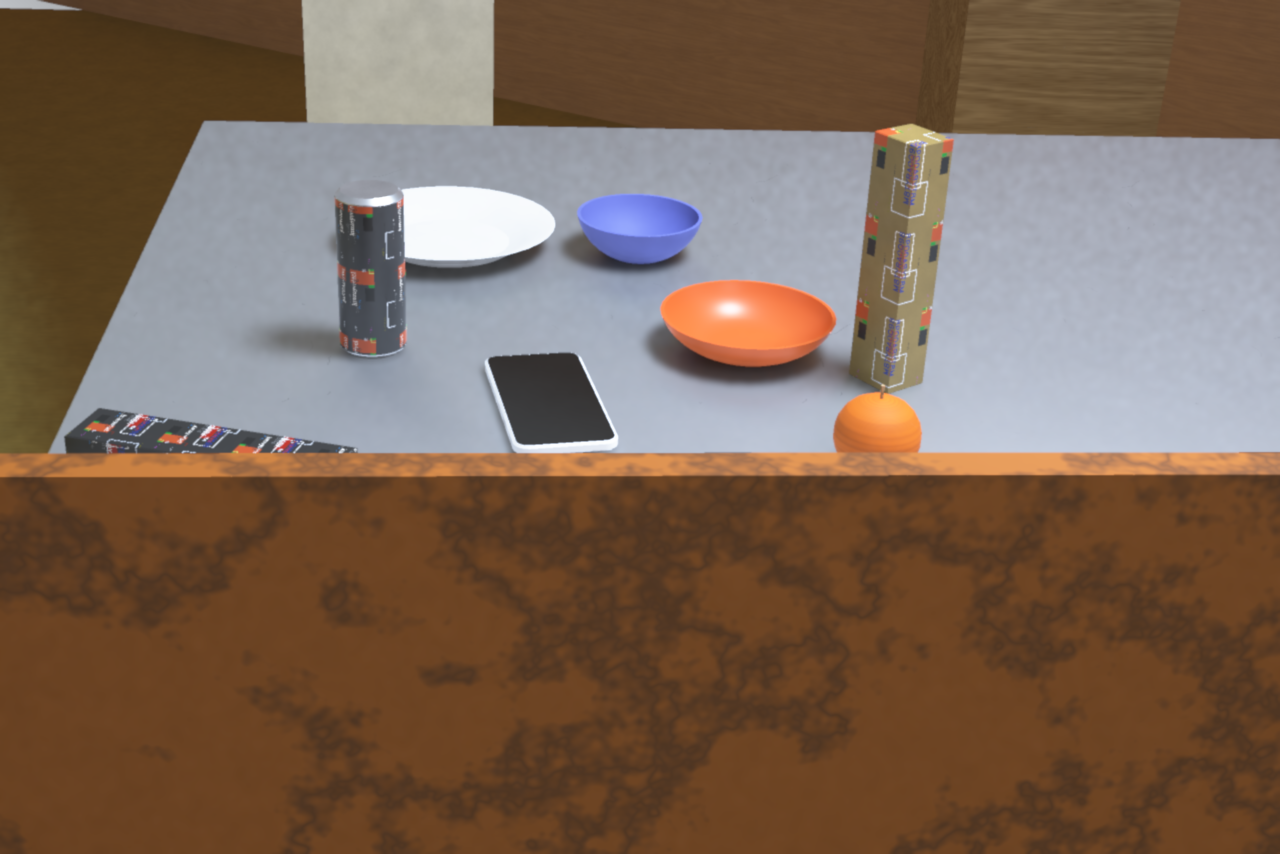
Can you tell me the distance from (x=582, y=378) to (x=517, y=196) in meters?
0.384

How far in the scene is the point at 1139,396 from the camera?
138.1 centimetres

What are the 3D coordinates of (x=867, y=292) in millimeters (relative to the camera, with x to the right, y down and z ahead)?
(178, -105, 1353)

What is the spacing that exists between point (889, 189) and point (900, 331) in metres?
0.112

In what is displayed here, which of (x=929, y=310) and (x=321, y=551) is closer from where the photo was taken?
(x=321, y=551)

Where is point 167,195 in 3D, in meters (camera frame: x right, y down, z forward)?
(-1.091, -0.535, 4.003)

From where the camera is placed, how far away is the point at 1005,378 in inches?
55.15

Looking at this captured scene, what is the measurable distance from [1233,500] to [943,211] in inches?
24.42

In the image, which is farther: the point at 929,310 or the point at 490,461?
the point at 929,310

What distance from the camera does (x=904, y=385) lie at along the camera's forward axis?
1372mm

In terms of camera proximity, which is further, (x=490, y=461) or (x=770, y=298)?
(x=770, y=298)

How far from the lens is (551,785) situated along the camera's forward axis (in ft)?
2.517

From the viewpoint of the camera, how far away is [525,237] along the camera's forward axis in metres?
1.611

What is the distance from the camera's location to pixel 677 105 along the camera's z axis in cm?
455.8

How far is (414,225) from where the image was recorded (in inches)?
64.73

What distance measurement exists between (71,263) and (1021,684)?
318.1 centimetres

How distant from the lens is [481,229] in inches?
64.66
